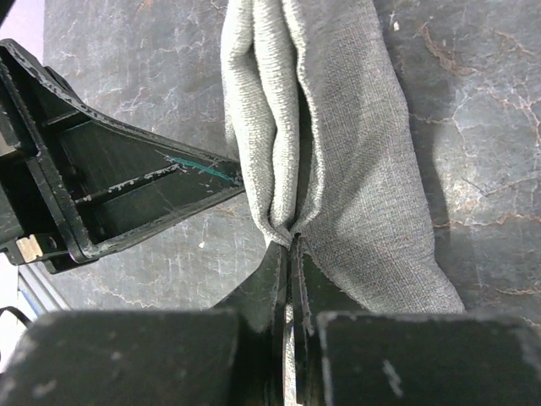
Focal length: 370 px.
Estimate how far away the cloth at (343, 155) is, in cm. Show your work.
Physical span ≈ 6.6 cm
Edges: (245, 184), (409, 137)
Span in pixels = √((409 − 245)² + (184 − 137)²) = 171 px
Distance from the camera = focal length × physical span ÷ span in pixels = 370 × 6.6 ÷ 171 = 14.3 cm
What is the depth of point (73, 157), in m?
0.17
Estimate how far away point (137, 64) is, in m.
0.30
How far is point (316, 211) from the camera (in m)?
0.14
